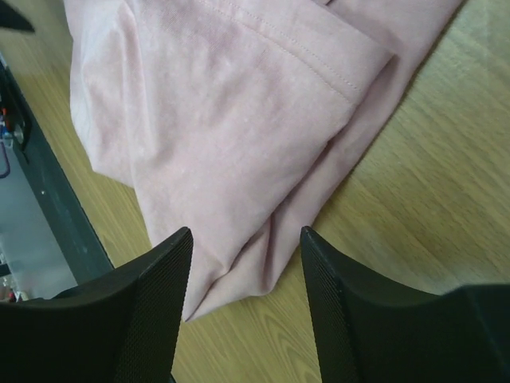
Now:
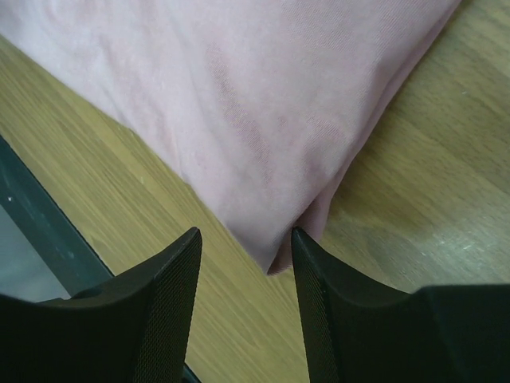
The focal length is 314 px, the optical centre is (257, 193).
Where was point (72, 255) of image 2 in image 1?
[85, 250]
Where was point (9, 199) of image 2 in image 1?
[42, 192]
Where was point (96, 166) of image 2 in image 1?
hidden
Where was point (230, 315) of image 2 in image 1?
[208, 325]
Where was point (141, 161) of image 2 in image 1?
hidden
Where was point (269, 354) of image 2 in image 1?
[237, 367]
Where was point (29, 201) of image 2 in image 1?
[58, 197]
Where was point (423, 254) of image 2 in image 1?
hidden
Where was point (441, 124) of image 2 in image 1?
[381, 185]
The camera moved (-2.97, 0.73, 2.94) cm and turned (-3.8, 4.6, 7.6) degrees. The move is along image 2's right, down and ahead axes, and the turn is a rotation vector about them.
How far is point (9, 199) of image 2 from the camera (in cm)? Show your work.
In image 1: (42, 192)
Lens distortion: small
Without the rotation = (42, 192) rotated by (3.8, -4.6, -7.6) degrees = (3, 202)
Disparity in x = 3 - 9 = -6 px, too small to triangulate
Depth ~ 43.1 cm
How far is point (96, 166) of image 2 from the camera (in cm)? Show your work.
In image 1: hidden, so can't triangulate
Depth ~ 28.5 cm
